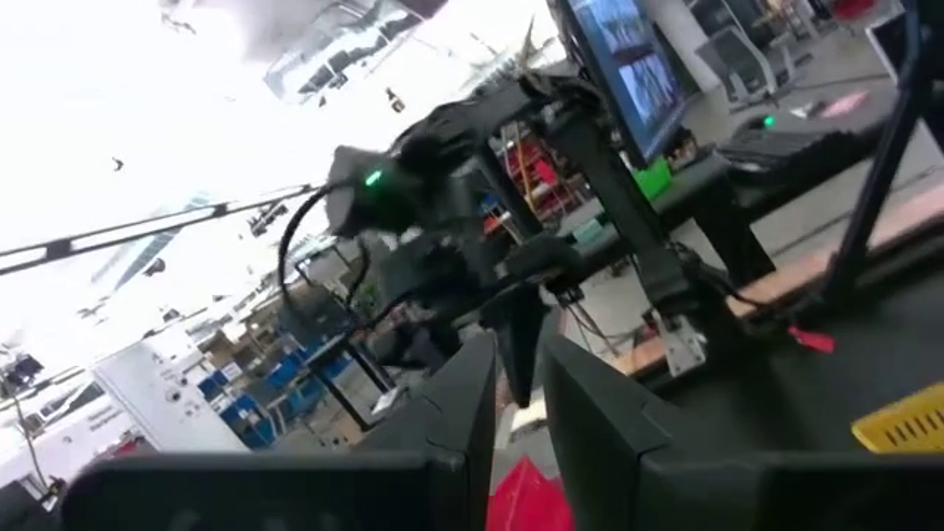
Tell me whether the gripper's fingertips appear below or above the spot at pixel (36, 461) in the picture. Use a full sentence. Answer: The gripper's fingertips appear above the spot at pixel (36, 461) in the picture.
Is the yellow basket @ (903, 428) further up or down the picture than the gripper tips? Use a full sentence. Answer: In the picture, the yellow basket @ (903, 428) appears further down.
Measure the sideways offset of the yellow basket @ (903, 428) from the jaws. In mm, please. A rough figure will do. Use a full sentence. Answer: Lining my fingers up with the yellow basket takes a sideways move of 308 millimeters right.
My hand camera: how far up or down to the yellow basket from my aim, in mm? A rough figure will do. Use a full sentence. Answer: In the end effector's frame, the yellow basket's up/down displacement from the approach line is 176 millimeters down.
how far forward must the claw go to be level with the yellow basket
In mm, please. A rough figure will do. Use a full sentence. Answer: The along-axis distance from the fingertips to the yellow basket works out to 195 millimeters.
